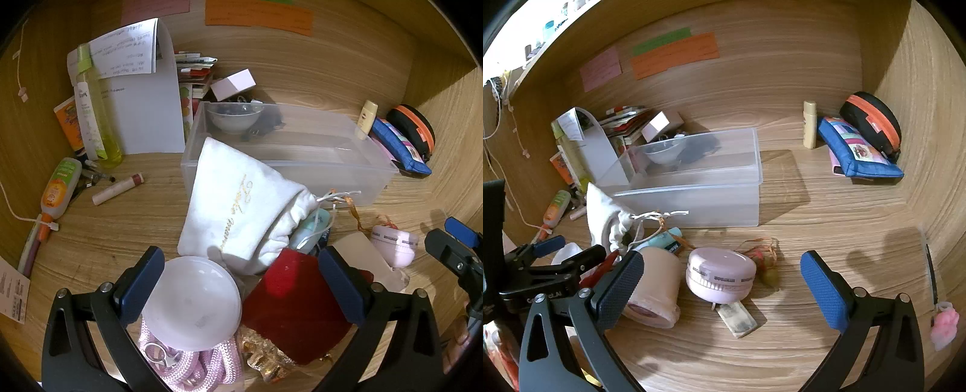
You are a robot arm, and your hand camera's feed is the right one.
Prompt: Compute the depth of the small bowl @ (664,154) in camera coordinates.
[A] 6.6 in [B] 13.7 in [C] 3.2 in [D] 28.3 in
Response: B

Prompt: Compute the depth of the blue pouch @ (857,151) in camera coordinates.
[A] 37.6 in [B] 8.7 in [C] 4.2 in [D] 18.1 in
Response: B

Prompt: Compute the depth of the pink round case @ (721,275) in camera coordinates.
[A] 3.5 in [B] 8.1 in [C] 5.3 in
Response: C

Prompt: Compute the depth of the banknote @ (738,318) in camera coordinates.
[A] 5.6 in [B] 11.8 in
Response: A

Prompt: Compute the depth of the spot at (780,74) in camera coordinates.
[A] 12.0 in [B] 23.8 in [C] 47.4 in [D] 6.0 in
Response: A

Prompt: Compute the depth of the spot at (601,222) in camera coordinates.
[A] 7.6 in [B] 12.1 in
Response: A

